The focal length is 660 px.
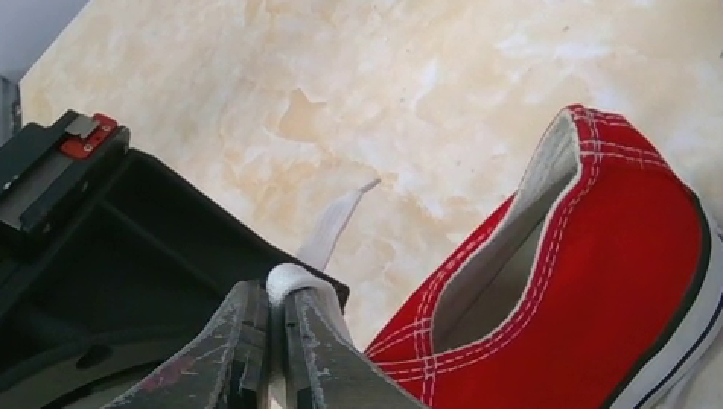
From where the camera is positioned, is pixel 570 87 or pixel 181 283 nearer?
pixel 181 283

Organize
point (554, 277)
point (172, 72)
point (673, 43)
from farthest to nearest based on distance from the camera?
point (172, 72) > point (673, 43) > point (554, 277)

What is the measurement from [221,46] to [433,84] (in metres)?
0.181

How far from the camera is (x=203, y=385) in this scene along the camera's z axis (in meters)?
0.086

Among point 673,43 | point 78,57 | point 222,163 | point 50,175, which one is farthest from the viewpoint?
point 78,57

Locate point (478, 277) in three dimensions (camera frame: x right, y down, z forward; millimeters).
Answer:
(35, 22, 203)

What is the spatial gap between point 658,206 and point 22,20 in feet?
2.149

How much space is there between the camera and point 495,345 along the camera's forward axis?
0.190 metres

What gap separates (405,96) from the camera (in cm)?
32.8

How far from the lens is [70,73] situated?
56.0 centimetres

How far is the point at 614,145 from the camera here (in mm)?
188

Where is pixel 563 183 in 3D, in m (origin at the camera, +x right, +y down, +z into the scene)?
(0.057, -0.006, 0.194)

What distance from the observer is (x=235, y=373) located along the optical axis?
9.8 centimetres

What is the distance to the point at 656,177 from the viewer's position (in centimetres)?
19.3

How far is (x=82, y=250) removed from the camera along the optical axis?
0.169m

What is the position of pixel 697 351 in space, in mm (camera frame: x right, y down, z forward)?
(100, 44, 208)

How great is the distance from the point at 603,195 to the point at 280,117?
0.735 ft

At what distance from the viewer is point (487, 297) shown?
0.203m

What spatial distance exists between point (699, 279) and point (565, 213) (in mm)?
44

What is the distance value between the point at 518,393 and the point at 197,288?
0.096m

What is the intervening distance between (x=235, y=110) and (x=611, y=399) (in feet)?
0.916

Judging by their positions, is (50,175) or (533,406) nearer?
(50,175)

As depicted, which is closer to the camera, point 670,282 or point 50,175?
point 50,175
